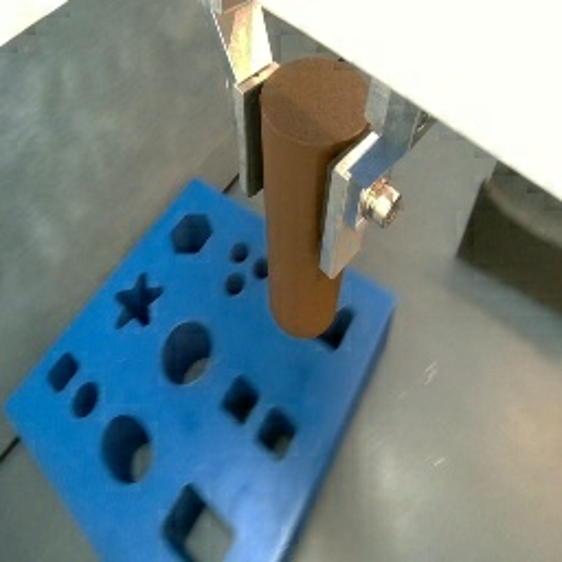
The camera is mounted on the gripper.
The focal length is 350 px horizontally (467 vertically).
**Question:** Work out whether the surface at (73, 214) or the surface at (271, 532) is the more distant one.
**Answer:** surface at (73, 214)

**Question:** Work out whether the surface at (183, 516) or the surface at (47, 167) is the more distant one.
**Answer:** surface at (47, 167)

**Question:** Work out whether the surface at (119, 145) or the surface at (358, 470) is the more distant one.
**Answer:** surface at (119, 145)

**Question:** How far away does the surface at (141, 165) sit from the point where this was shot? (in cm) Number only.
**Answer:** 37.0

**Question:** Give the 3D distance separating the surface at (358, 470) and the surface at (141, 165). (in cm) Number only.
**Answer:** 31.1

